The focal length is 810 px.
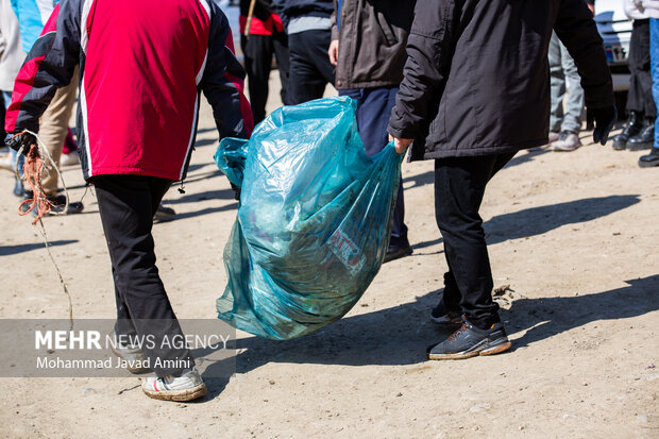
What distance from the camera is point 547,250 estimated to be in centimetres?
459

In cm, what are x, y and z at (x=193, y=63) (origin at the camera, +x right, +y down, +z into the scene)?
(-53, -61, 320)

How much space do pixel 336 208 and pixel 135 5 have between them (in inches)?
42.2

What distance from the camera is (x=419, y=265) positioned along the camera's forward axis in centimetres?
465

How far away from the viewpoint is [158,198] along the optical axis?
11.1 ft

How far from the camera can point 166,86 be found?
10.2 ft

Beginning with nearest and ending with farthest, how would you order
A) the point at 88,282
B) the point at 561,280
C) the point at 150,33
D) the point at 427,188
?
the point at 150,33 < the point at 561,280 < the point at 88,282 < the point at 427,188

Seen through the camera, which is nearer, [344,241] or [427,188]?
[344,241]

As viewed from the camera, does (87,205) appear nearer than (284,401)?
No

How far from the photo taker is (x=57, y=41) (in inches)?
121

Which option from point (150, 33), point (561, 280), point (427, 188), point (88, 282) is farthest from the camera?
point (427, 188)

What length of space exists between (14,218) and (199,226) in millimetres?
1700

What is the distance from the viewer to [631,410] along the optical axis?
2676 millimetres

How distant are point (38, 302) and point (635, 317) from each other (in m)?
3.15

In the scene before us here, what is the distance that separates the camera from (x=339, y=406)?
3.12 metres

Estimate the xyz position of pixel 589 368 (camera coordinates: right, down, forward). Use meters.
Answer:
(0.98, 0.56, 3.07)

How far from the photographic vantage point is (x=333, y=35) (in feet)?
15.8

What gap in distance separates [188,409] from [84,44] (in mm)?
1467

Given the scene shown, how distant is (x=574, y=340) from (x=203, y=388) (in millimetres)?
1539

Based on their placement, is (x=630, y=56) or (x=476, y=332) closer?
(x=476, y=332)

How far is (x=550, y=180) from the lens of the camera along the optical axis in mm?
6227

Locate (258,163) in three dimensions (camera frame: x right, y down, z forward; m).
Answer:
(-0.28, -0.22, 3.21)

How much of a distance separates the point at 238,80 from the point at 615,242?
7.76 feet
